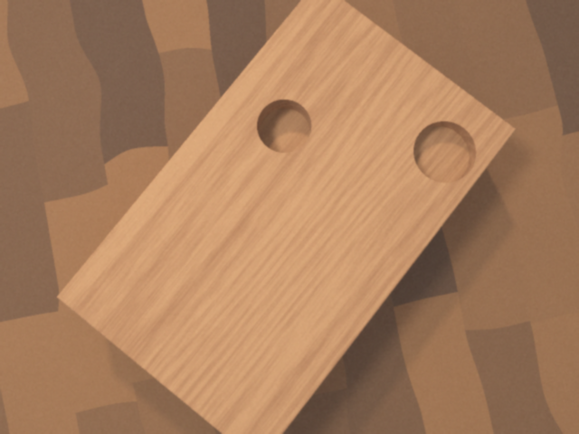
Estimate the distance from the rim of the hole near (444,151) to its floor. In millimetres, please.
9 mm
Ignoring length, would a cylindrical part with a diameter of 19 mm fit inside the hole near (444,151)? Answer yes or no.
yes
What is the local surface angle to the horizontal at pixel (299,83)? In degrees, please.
0 degrees
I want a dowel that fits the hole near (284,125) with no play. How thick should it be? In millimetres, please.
27 mm
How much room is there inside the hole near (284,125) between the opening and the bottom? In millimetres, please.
14 mm
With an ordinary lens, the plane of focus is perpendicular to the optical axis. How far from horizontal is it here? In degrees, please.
5 degrees
